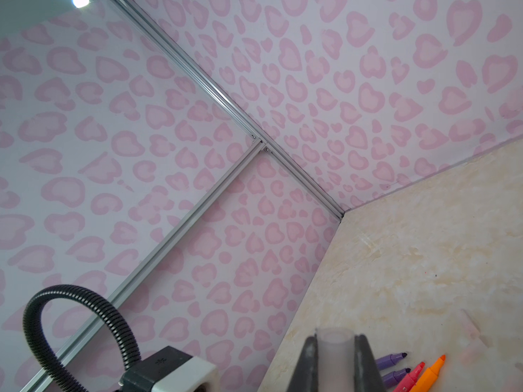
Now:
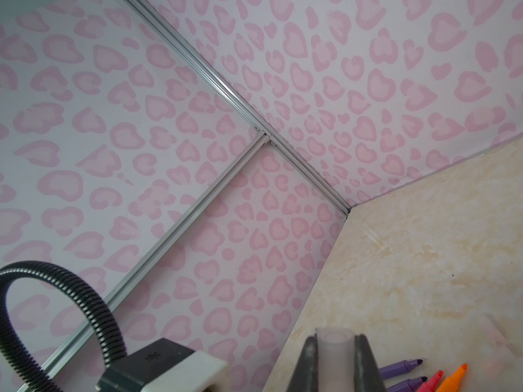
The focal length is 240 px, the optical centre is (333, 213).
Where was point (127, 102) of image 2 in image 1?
[128, 111]
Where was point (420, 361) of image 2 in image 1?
[405, 355]
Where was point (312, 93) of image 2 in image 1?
[306, 104]
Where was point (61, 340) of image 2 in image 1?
[63, 342]
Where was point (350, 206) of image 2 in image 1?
[343, 211]
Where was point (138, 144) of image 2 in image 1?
[138, 152]
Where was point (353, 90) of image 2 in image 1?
[345, 101]
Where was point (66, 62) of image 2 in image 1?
[69, 73]
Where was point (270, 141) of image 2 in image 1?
[266, 148]
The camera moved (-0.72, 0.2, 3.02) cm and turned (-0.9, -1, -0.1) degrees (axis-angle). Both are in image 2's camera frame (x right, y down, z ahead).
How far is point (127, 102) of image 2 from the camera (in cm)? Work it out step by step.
Same point in image 1: (128, 111)
Lens distortion: small, but non-square pixels can throw off triangulation
Depth ≈ 63.9 cm
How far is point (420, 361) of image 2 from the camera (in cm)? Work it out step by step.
Same point in image 1: (405, 355)
Lens distortion: small, but non-square pixels can throw off triangulation
Depth ≈ 33.5 cm
